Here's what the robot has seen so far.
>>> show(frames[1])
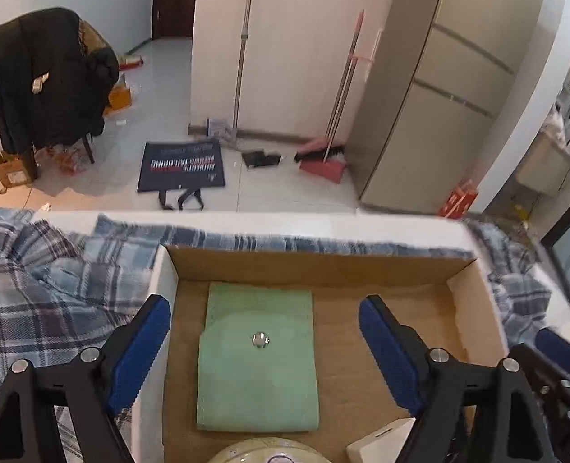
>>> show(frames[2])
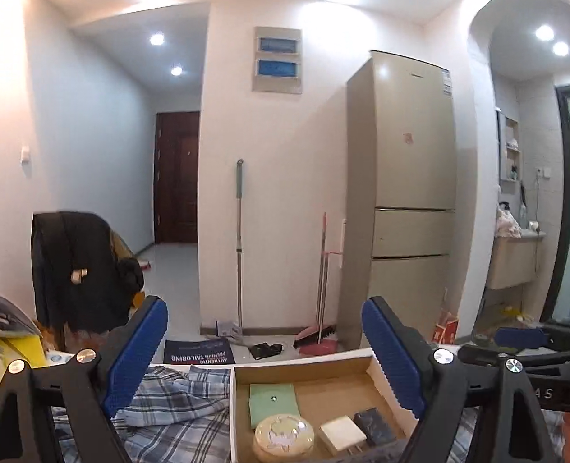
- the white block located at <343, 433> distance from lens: 28 centimetres.
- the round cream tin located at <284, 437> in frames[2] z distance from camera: 25 centimetres.
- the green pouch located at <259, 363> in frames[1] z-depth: 15 centimetres.
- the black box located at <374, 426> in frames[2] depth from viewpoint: 29 centimetres.
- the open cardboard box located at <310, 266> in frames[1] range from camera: 17 centimetres.
